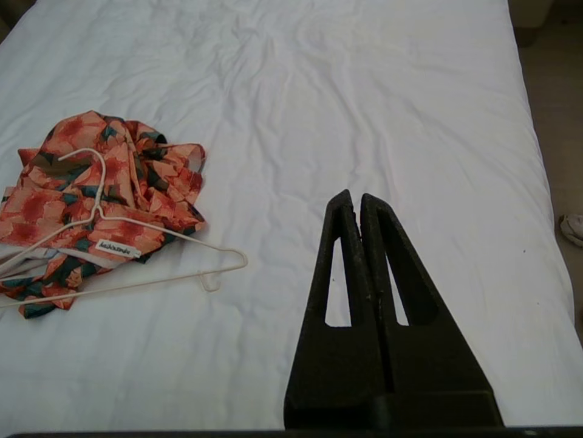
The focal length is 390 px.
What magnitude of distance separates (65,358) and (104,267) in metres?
0.13

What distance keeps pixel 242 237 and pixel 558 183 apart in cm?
131.8

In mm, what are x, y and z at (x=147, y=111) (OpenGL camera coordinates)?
(-281, 212, -798)

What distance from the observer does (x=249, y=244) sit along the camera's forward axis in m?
0.61

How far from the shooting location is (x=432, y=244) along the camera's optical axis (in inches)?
22.68

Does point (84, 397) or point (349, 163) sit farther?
point (349, 163)

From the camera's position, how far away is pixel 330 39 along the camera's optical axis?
0.87 meters

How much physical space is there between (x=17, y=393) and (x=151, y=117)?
1.632 feet

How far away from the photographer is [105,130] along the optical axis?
0.67 m

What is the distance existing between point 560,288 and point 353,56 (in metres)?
0.60

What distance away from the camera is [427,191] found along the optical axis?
62.8cm

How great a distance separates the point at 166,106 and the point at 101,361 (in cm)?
48.6

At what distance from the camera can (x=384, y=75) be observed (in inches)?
30.95

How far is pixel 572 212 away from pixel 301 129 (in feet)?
3.74

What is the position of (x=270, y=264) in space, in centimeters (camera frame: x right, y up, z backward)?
(-3.1, -6.7, -59.4)

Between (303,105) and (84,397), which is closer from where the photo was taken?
(84,397)

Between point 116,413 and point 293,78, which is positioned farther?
point 293,78

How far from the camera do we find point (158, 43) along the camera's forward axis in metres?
0.91

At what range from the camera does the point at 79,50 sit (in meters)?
0.92

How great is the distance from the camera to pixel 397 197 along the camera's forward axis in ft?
2.04

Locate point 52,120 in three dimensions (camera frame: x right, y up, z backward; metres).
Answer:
(-0.466, 0.194, -0.809)
